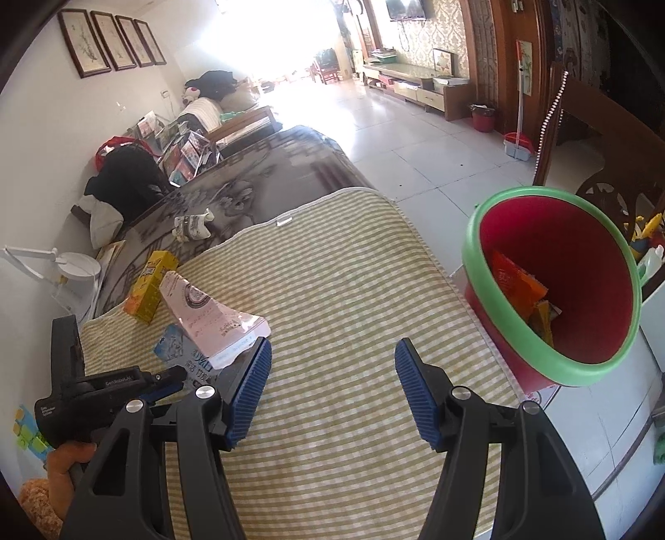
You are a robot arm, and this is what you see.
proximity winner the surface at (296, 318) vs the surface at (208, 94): The surface at (296, 318)
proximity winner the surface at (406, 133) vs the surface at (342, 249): The surface at (342, 249)
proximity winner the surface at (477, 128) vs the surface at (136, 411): The surface at (136, 411)
